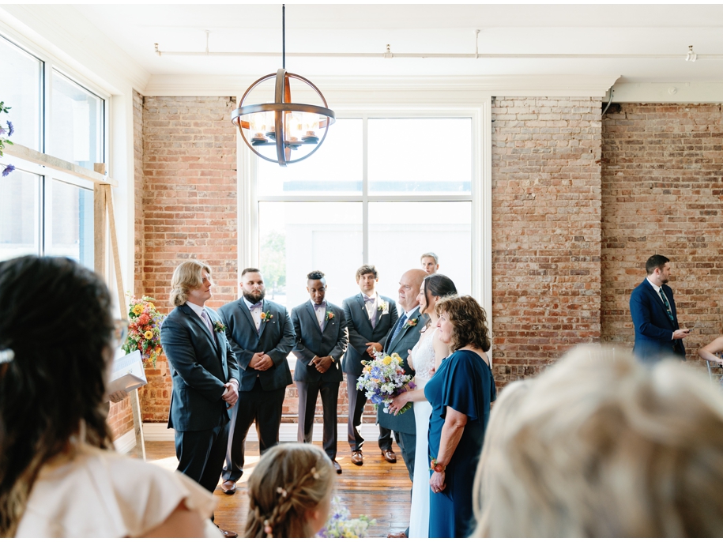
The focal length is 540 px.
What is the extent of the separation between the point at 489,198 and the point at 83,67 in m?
3.95

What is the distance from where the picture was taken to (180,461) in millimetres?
3316

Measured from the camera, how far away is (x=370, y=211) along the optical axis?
19.7 ft

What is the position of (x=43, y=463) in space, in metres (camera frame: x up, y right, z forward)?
(-0.31, -0.51, 0.88)

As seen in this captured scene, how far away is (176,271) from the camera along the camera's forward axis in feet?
11.3

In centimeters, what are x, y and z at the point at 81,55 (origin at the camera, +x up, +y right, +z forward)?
(176, -228, 445)

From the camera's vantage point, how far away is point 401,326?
3.99m

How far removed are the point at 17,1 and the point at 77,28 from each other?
704mm

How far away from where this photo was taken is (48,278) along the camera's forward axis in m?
0.90

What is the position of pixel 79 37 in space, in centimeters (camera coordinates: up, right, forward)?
(185, -224, 433)

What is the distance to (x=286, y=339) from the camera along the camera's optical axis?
468 cm

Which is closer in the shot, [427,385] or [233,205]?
[427,385]

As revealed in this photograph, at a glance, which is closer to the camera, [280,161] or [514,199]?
[280,161]

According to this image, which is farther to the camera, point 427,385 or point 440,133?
point 440,133

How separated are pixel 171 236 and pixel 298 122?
3.42 metres

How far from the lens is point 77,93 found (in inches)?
189

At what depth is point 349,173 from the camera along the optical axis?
5.98 metres

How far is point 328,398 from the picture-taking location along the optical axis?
5.00 meters

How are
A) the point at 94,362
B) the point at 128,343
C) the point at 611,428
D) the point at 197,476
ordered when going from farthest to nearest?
the point at 128,343
the point at 197,476
the point at 94,362
the point at 611,428

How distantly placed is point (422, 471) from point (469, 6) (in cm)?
333

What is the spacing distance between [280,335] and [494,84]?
3395 millimetres

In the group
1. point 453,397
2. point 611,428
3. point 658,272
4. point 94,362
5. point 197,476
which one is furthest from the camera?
point 658,272

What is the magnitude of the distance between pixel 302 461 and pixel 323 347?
135 inches
